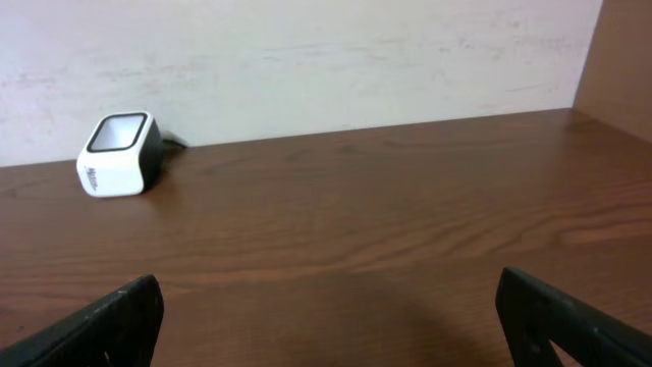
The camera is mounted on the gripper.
Which would the camera see as farther away: the point at column 490, row 187 or the point at column 66, row 337?
[A] the point at column 490, row 187 [B] the point at column 66, row 337
=> [A] the point at column 490, row 187
Which would the camera see as farther away: the point at column 390, row 130 or the point at column 114, row 126?
[A] the point at column 114, row 126 [B] the point at column 390, row 130
=> [B] the point at column 390, row 130
Which would the camera see as farther away: the point at column 390, row 309 or the point at column 263, row 119?
[A] the point at column 390, row 309 [B] the point at column 263, row 119
=> [B] the point at column 263, row 119
how far away is the point at column 263, row 119 from the point at column 490, row 187
[A] 80 centimeters [B] 38 centimeters [C] 18 centimeters
=> [B] 38 centimeters
From the viewpoint of this shot, is the point at column 554, row 37 under 100 centimeters away?
[A] Yes [B] No
=> [A] Yes
